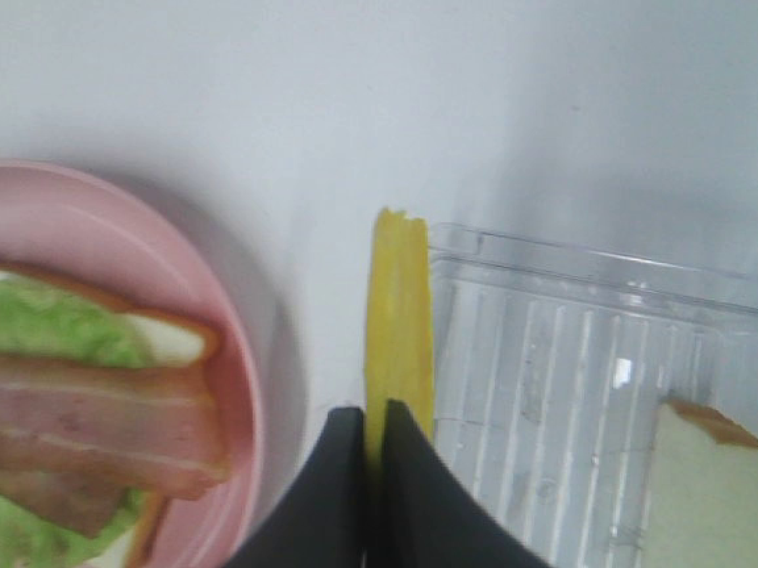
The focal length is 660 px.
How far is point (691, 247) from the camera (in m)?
0.264
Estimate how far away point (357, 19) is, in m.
0.274
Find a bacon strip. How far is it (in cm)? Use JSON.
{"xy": [129, 426], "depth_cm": 24.8}
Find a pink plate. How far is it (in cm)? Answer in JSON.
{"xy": [57, 218], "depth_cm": 27.6}
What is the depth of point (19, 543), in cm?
26.2
